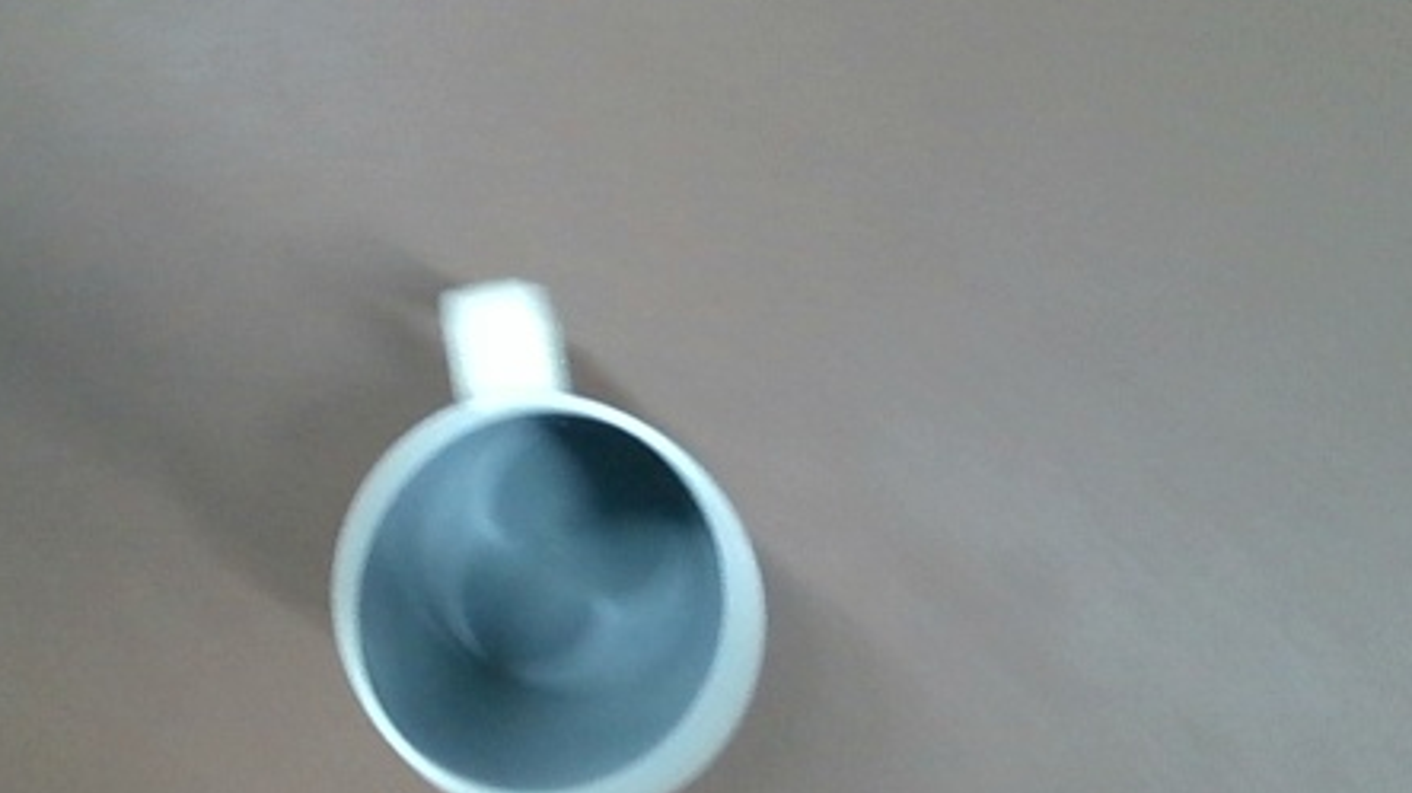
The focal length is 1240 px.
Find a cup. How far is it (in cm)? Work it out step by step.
Location: (549, 603)
Edges: (370, 716), (673, 444)
Size in pixels = sqrt((673 - 370)^2 + (716 - 444)^2) = 407 px
Actual size: about 10.4 cm
Depth = focal length * actual size / size in pixels = 1240 * 10.4 / 407 = 31.7 cm
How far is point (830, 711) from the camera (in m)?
0.330
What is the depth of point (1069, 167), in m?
0.329
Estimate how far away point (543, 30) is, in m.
0.340
